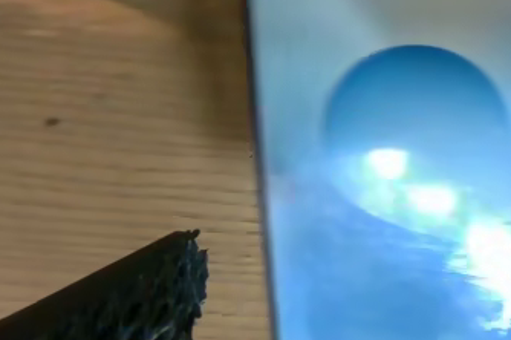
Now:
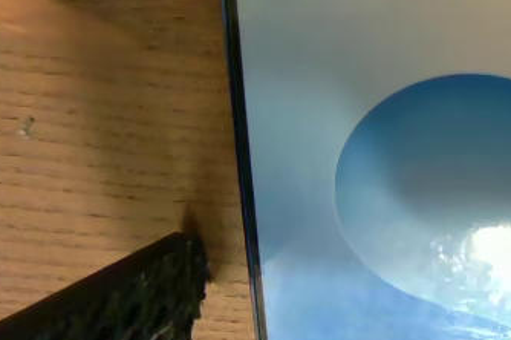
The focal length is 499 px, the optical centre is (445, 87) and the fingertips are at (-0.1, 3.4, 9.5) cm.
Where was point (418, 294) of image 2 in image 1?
[386, 219]
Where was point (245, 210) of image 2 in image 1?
[256, 156]
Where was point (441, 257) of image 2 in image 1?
[399, 188]
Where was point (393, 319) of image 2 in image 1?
[367, 240]
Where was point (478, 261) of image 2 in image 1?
[425, 190]
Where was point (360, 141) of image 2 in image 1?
[339, 96]
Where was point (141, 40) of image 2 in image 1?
[188, 33]
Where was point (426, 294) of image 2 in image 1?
[391, 219]
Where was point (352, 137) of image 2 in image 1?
[334, 93]
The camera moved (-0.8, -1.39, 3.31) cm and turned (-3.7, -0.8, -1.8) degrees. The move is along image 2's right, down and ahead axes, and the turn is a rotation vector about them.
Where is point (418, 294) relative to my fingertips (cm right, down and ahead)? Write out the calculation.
In image 1: (386, 219)
Lens distortion: small
Corrected for the turn = (386, 219) rotated by (3.7, 0.8, 1.8) degrees = (390, 183)
Disparity in y = 183 − 294 = -111 px
Pixels from centre = 183 − 87 = 96 px
Depth = (focal length × move down − pixels from centre × move ahead) / disparity = (499 × (-1.39) − 96 × 3.31) / (-111) = (-693.61 − 317.76) / (-111) = -1011.37 / (-111) = 9.1 cm
Right of the camera = (x − centre x) × depth / focal length = (418 − 445) × 9.1 / 499 = -0.5 cm
Down from the camera = (y − centre y) × depth / focal length = (294 − 87) × 9.1 / 499 = 3.8 cm
From the fingertips = (right, down, depth) − fingertips = (-0.5, 3.8, 9.1) − (-0.1, 3.4, 9.5) = (-0.4, 0.4, -0.4) cm
Between the fingers? yes
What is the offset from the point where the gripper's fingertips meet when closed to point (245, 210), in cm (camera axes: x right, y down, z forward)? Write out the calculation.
In image 1: (256, 156)
Lens distortion: small
Corrected for the turn = (256, 156) rotated by (3.7, 0.8, 1.8) degrees = (264, 117)
Disparity in y = 117 − 210 = -93 px
Pixels from centre = 117 − 87 = 30 px
Depth = (focal length × move down − pixels from centre × move ahead) / disparity = (499 × (-1.39) − 30 × 3.31) / (-93) = (-693.61 − 99.3) / (-93) = -792.91 / (-93) = 8.5 cm
Right of the camera = (x − centre x) × depth / focal length = (245 − 445) × 8.5 / 499 = -3.4 cm
Down from the camera = (y − centre y) × depth / focal length = (210 − 87) × 8.5 / 499 = 2.1 cm
From the fingertips = (right, down, depth) − fingertips = (-3.4, 2.1, 8.5) − (-0.1, 3.4, 9.5) = (-3.3, -1.3, -1.0) cm
Between the fingers? maybe
